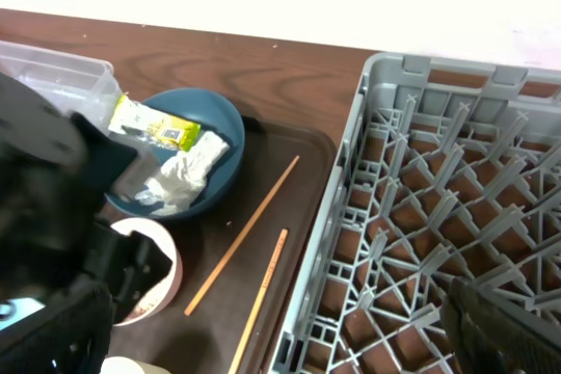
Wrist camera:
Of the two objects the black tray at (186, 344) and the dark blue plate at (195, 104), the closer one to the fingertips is the black tray.
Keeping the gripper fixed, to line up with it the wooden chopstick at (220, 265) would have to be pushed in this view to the right.
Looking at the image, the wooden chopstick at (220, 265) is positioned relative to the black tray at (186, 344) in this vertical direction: up.
